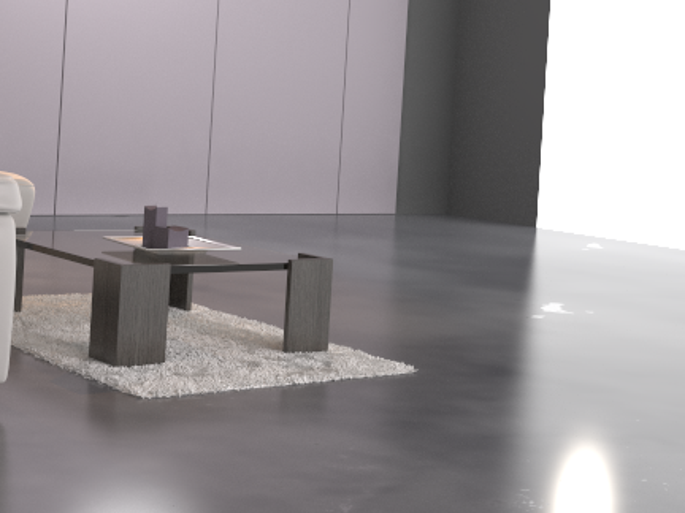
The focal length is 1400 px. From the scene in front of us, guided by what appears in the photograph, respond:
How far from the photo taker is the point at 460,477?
2896mm

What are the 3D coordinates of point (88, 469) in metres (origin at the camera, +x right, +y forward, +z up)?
(-0.49, 2.79, -0.41)

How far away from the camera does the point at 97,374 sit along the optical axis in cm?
363

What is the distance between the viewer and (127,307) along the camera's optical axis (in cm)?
372

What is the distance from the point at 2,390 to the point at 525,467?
1283 millimetres

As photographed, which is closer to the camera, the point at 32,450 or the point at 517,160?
the point at 32,450

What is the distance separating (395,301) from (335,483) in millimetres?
2554

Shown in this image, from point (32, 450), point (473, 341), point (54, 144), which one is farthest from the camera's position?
point (54, 144)

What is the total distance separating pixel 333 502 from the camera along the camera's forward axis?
2667mm

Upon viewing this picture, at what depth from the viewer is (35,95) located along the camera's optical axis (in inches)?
303

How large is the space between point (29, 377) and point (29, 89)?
14.3ft

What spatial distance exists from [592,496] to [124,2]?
577 centimetres

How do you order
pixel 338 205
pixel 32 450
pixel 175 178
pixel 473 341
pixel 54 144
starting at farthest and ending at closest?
pixel 338 205 > pixel 175 178 > pixel 54 144 > pixel 473 341 > pixel 32 450

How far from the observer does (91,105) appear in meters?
7.92

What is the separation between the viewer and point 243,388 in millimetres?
3615

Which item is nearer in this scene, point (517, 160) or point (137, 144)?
point (137, 144)

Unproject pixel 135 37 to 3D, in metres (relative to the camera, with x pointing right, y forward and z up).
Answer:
(-1.20, 8.04, 1.27)

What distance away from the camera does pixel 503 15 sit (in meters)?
9.23

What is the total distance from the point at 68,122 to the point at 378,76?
2.25 m

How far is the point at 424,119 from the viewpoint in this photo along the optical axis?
9.50m

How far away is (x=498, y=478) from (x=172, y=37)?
225 inches

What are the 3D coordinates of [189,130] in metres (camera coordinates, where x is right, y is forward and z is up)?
(-0.91, 8.35, 0.75)

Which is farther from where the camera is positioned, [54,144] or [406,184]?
[406,184]
